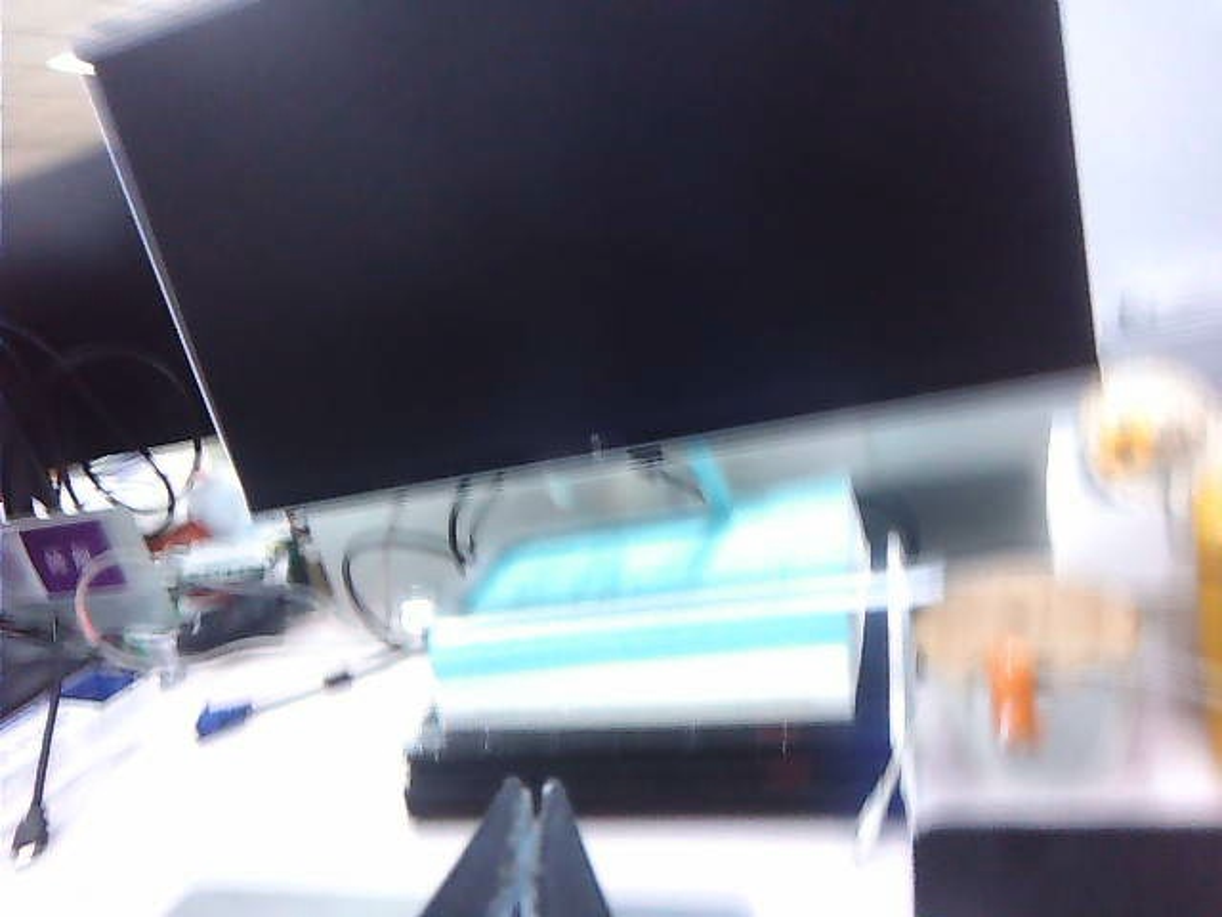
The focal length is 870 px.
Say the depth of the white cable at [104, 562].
0.887 metres
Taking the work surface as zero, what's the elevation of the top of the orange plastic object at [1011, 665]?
0.091 metres
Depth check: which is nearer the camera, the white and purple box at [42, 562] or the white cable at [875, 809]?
the white cable
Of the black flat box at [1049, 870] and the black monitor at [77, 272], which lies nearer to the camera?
the black flat box
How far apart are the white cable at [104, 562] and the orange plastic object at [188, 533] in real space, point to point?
0.096 metres
